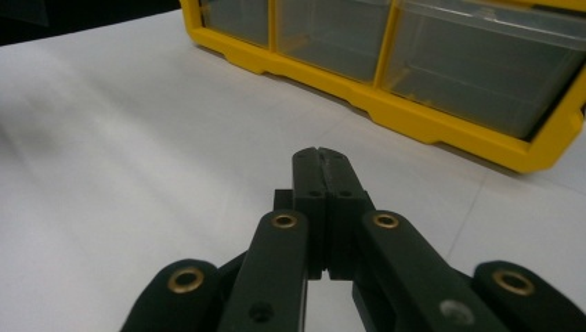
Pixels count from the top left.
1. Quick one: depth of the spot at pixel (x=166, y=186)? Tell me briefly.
Its depth is about 0.200 meters.
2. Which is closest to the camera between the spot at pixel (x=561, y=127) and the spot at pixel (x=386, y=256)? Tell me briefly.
The closer one is the spot at pixel (x=386, y=256).
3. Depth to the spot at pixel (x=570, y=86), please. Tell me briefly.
It's about 0.175 meters away.
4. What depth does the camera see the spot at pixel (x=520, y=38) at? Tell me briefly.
It's 0.178 meters away.
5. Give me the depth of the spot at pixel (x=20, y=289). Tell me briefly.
0.144 meters from the camera.
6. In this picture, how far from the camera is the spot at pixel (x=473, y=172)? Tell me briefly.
It's about 0.221 meters away.
